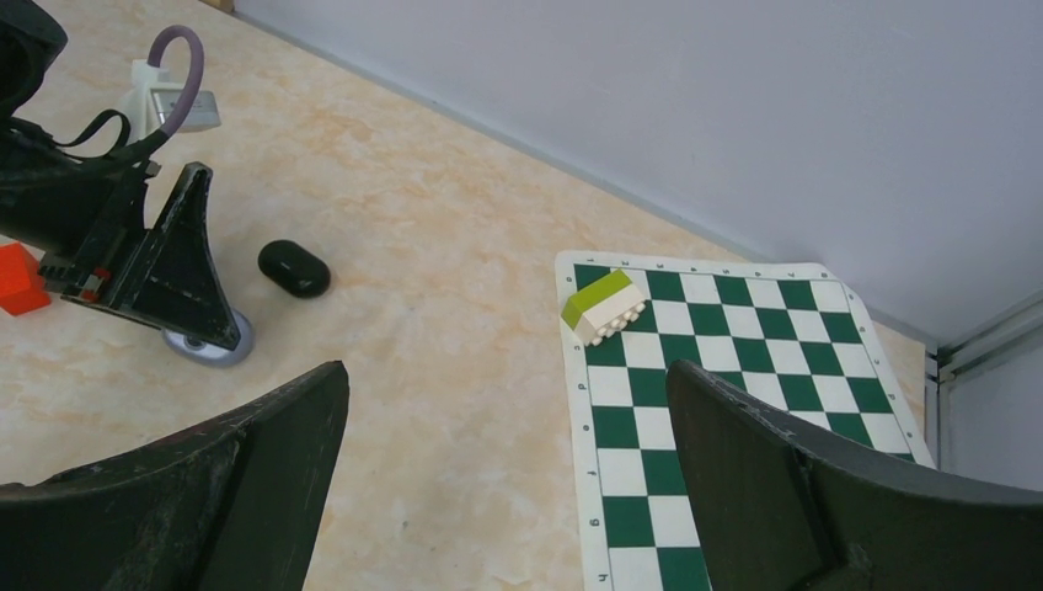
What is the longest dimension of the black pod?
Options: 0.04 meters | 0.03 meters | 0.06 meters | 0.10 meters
0.06 meters
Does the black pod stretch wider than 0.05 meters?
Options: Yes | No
No
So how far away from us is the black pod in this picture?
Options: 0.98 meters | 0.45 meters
0.45 meters
